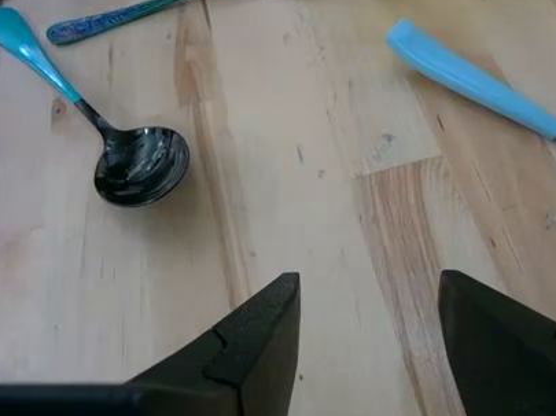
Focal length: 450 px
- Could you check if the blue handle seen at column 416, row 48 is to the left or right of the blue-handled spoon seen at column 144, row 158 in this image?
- Right
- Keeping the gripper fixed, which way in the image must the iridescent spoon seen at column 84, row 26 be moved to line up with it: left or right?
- Right
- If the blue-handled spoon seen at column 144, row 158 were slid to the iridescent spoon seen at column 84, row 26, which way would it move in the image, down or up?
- Up
